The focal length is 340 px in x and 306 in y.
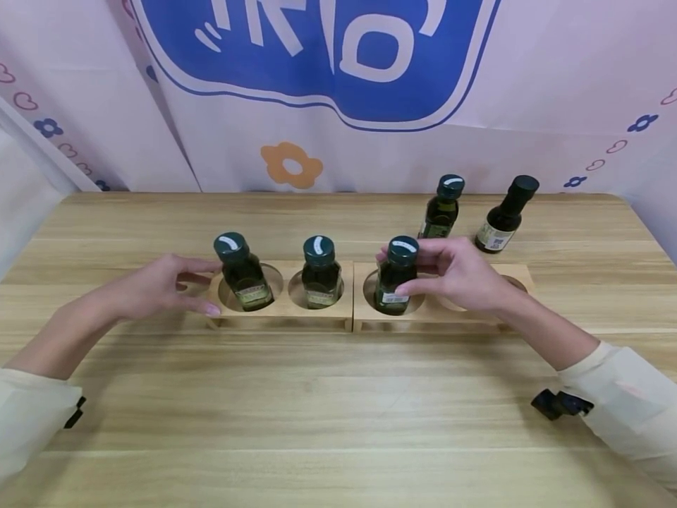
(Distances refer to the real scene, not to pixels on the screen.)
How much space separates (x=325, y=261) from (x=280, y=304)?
0.324 ft

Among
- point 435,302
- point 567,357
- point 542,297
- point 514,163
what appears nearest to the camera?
point 567,357

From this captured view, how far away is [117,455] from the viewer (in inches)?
14.32

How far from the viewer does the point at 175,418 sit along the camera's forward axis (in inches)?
15.10

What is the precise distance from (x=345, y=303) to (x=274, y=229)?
0.215m

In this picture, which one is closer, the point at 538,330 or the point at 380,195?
the point at 538,330

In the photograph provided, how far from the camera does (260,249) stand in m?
0.525

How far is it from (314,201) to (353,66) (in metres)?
0.263

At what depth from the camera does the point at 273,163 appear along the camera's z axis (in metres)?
0.566

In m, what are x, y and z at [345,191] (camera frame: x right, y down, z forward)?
(0.012, -0.126, 0.616)

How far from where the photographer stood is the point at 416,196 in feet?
2.016

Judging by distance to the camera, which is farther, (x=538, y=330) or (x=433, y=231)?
(x=433, y=231)

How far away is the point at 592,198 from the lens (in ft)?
1.983

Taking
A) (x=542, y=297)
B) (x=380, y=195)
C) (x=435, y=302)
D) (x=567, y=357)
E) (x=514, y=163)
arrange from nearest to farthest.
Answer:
(x=567, y=357) < (x=435, y=302) < (x=542, y=297) < (x=514, y=163) < (x=380, y=195)

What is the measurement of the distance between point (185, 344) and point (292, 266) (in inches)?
6.87

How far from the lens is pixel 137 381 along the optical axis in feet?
1.344

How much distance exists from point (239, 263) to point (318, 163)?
26.9 centimetres

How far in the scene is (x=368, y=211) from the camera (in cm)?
58.3

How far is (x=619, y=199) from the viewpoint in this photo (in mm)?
598

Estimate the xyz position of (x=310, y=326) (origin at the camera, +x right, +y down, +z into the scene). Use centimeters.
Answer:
(-3.6, 10.5, 44.3)

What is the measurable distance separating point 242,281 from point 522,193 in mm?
369

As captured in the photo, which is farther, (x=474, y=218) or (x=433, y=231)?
(x=474, y=218)

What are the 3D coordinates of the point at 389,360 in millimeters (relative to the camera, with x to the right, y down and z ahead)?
(64, 147, 416)
